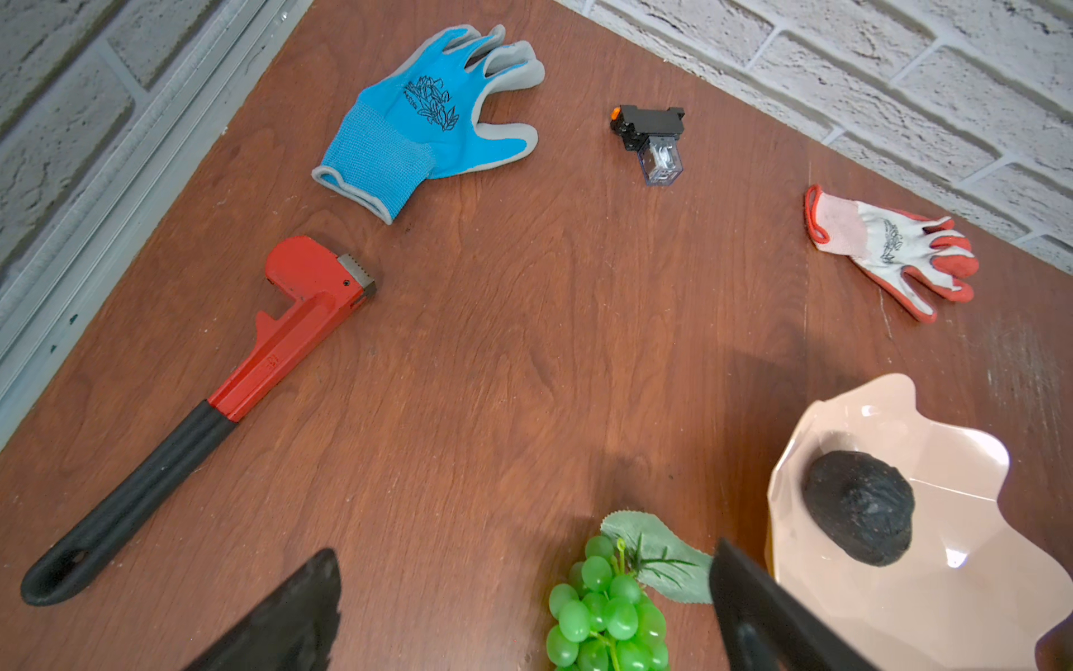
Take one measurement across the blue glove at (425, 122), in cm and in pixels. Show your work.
Physical size ≈ 22.0 cm
Edges: (314, 178), (541, 64)
Apparent size = √((541 − 314)² + (178 − 64)²) = 254 px
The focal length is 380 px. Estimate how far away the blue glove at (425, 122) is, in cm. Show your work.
Depth = focal length × physical size / apparent size = 380 × 22.0 / 254 = 32.9 cm
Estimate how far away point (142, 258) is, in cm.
24.4
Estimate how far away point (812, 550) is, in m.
0.29
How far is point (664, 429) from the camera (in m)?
0.30
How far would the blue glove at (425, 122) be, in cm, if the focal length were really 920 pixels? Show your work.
Depth = focal length × physical size / apparent size = 920 × 22.0 / 254 = 79.7 cm
